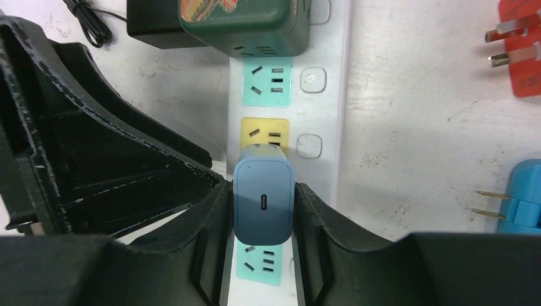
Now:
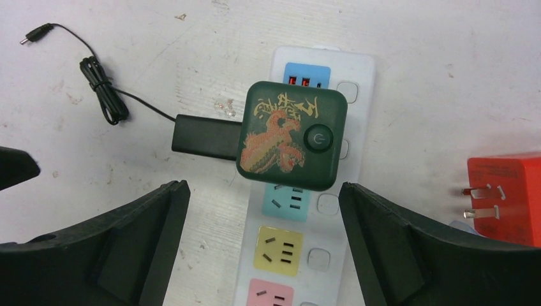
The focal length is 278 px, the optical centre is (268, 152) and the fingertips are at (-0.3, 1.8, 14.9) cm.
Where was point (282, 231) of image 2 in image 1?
[266, 119]
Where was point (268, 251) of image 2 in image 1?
[253, 143]
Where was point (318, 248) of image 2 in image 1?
[306, 134]
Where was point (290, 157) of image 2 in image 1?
out of view
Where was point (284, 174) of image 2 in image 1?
[229, 16]
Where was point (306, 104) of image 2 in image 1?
out of view
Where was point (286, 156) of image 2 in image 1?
out of view
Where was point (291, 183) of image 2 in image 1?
[242, 30]
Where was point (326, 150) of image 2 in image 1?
out of view
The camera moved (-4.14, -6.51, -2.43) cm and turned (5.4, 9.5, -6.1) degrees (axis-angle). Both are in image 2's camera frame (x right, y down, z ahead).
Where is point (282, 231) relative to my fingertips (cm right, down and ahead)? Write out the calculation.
Same point in image 1: (266, 119)
Lens distortion: small
Corrected for the turn = (266, 119) rotated by (-5.4, -9.5, 6.1) degrees = (222, 143)
Disparity in y = 143 - 231 = -88 px
Pixels from centre = 143 - 152 = -9 px
Depth = (focal length · move down - pixels from centre · move ahead) / disparity = (278 · (-6.51) - (-9) · (-2.43)) / (-88) = (-1809.78 - 21.87) / (-88) = -1831.65 / (-88) = 20.8 cm
Right of the camera = (x - centre x) · depth / focal length = (282 - 268) · 20.8 / 278 = 1.0 cm
Down from the camera = (y - centre y) · depth / focal length = (231 - 152) · 20.8 / 278 = 5.9 cm
From the fingertips = (right, down, depth) - fingertips = (1.0, 5.9, 20.8) - (-0.3, 1.8, 14.9) = (1.3, 4.1, 5.9) cm
Would the fingertips close on that exact spot? no
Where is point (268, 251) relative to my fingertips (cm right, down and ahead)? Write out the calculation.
Same point in image 1: (253, 143)
Lens distortion: small
Corrected for the turn = (253, 143) rotated by (-5.4, -9.5, 6.1) degrees = (206, 165)
Disparity in y = 165 - 251 = -86 px
Pixels from centre = 165 - 152 = 13 px
Depth = (focal length · move down - pixels from centre · move ahead) / disparity = (278 · (-6.51) - 13 · (-2.43)) / (-86) = (-1809.78 - (-31.59)) / (-86) = -1778.19 / (-86) = 20.7 cm
Right of the camera = (x - centre x) · depth / focal length = (268 - 268) · 20.7 / 278 = 0.0 cm
Down from the camera = (y - centre y) · depth / focal length = (251 - 152) · 20.7 / 278 = 7.4 cm
From the fingertips = (right, down, depth) - fingertips = (0.0, 7.4, 20.7) - (-0.3, 1.8, 14.9) = (0.3, 5.6, 5.8) cm
Would the fingertips close on that exact spot? no
